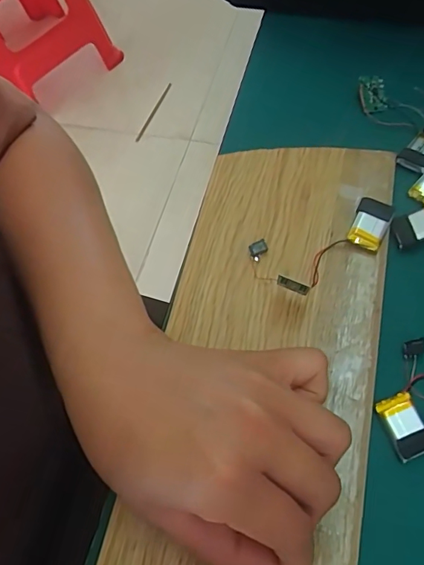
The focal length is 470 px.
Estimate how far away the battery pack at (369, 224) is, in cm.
28.5
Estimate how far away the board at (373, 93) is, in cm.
33.7
